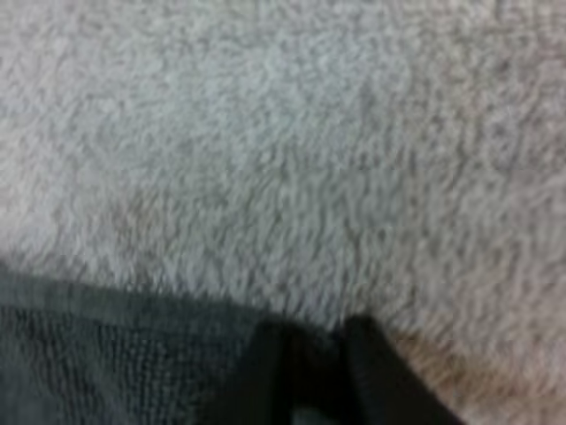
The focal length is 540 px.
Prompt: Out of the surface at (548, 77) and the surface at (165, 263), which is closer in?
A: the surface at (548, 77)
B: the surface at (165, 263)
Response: A: the surface at (548, 77)

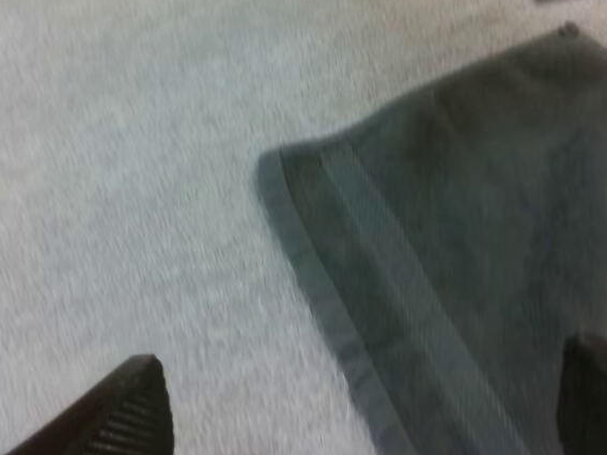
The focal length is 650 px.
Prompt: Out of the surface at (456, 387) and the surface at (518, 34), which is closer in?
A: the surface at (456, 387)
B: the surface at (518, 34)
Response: A: the surface at (456, 387)

